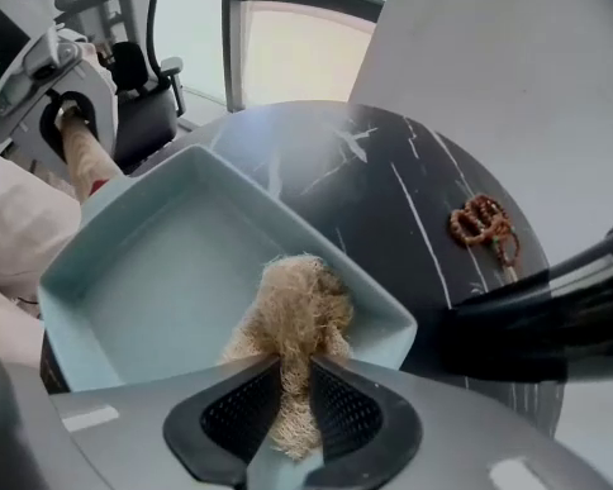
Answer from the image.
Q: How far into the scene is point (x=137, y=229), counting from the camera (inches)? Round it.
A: 5 in
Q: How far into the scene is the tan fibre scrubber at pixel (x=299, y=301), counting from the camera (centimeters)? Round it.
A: 11 cm
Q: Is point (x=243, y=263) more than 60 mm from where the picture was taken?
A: yes
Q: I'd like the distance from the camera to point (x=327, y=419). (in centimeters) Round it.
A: 8 cm
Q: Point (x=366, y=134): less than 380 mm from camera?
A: yes
